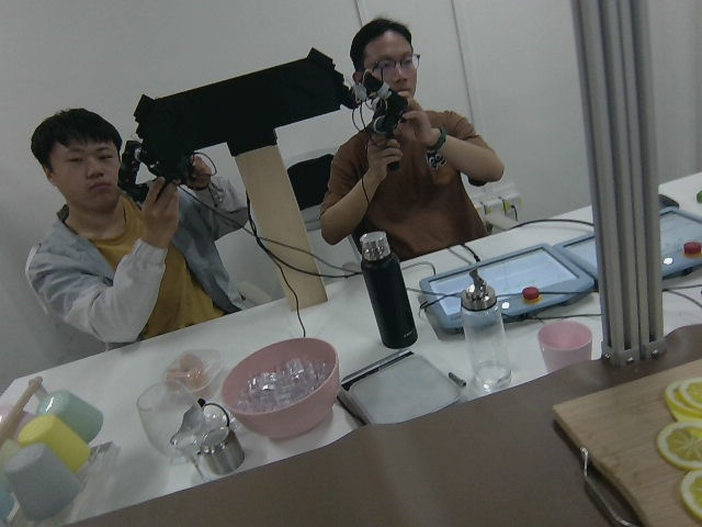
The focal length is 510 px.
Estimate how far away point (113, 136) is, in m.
1.237
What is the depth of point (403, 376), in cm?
83.8
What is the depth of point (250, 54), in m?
2.221
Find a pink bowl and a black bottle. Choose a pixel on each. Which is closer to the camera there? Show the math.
Pink bowl: at (293, 419), depth ~ 73.5 cm
Black bottle: at (384, 279), depth ~ 90.6 cm
Depths: 73.5 < 90.6
Closer to the camera: pink bowl
